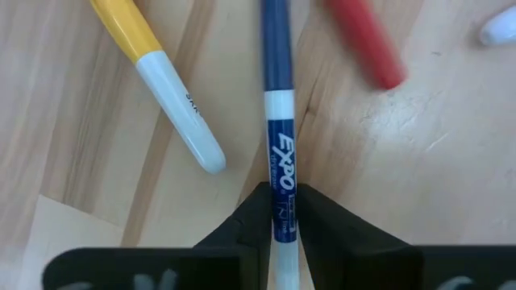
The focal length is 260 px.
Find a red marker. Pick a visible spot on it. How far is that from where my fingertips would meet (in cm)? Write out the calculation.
Where the fingertips would meet: at (283, 190), depth: about 10.9 cm
Red marker: at (367, 40), depth: about 8.4 cm
Forward = object depth - fingertip depth = 8.4 - 10.9 = -2.5 cm
Right of the fingertips: about 2.5 cm
Down from the fingertips: about -5.3 cm
Distance = sqrt(forward^2 + right^2 + down^2) = sqrt((-2.5)^2 + 2.5^2 + (-5.3)^2) = 6.4 cm
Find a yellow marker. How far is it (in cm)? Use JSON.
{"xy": [162, 80], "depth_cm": 8.3}
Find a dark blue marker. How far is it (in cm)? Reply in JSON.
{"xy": [278, 97], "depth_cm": 8.5}
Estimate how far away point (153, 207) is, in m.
0.101
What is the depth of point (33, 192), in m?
0.103
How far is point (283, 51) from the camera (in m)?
0.084
